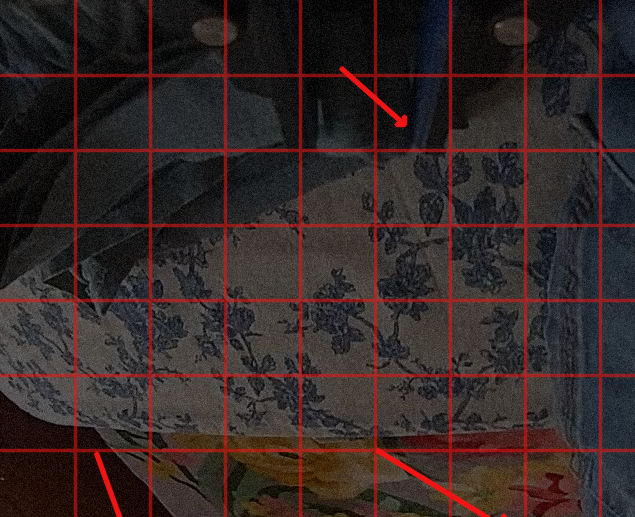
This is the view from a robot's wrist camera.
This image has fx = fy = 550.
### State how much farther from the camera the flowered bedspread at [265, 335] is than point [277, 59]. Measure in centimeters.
20.2

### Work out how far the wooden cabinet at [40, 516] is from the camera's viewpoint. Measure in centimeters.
134.4

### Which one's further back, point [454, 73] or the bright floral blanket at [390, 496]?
bright floral blanket at [390, 496]

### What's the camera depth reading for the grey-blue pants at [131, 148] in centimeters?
15.7

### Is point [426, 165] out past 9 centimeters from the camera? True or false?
true

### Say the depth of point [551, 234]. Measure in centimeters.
20.6

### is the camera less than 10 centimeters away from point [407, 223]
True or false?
false

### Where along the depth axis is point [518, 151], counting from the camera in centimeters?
18.8

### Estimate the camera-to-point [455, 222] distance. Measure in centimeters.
21.4

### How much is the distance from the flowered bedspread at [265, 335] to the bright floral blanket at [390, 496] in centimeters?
78.8

